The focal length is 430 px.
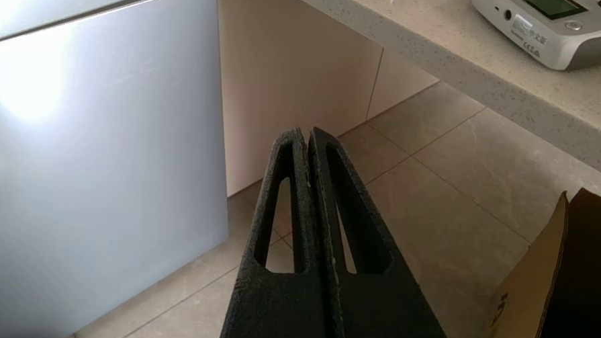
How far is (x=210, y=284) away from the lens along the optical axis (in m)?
1.19

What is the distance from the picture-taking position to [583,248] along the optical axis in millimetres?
1058

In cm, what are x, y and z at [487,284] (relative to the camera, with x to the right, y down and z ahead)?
(51.3, 32.0, 125.8)

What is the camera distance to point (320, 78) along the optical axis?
4.003 ft

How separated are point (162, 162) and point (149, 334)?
481 millimetres

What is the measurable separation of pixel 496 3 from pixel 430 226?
94.2 centimetres

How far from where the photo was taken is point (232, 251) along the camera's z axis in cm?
125.3

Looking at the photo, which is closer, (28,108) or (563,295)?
(28,108)

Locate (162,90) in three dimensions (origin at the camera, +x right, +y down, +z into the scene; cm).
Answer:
(-25.5, -14.4, 78.2)

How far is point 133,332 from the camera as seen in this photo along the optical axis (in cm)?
108.0

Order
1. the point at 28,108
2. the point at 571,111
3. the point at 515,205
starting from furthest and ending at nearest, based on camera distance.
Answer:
the point at 515,205 → the point at 28,108 → the point at 571,111

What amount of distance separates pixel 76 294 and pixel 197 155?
0.42 metres

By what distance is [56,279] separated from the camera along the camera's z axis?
88.1cm

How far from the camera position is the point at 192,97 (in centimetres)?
83.8

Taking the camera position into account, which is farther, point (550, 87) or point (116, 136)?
point (116, 136)

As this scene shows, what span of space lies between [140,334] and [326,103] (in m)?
0.81

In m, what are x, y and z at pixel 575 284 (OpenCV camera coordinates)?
(0.669, 0.282, 1.122)

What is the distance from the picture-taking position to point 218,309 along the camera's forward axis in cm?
113.1

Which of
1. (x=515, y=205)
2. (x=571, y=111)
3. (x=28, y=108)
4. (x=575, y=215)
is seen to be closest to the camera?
(x=571, y=111)

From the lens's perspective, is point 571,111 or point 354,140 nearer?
point 571,111

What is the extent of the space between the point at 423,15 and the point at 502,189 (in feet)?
3.61

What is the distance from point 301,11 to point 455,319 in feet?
2.87

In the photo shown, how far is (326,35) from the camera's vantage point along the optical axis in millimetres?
1123
